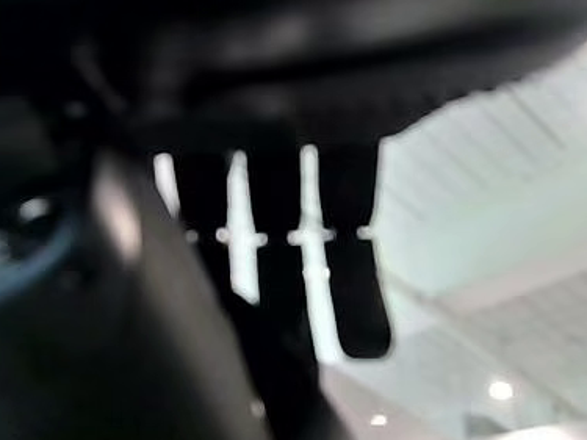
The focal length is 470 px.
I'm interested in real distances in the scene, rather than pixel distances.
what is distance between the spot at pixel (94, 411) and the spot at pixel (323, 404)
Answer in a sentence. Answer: A string stretched from the spot at pixel (94, 411) to the spot at pixel (323, 404) would measure 6.2 centimetres.
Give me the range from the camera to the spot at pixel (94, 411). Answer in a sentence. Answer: The spot at pixel (94, 411) appears at a camera distance of 6.1 centimetres.
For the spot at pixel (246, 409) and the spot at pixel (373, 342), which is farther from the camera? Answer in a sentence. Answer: Comparing the spot at pixel (246, 409) with the spot at pixel (373, 342), the object at greater depth is the spot at pixel (373, 342).
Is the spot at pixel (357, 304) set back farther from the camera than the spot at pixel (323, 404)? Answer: yes
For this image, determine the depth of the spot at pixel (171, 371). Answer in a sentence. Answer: Measured from the camera, the spot at pixel (171, 371) is 6.4 centimetres away.
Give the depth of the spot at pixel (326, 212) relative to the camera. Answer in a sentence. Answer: The distance from the camera to the spot at pixel (326, 212) comes out to 13.0 centimetres.
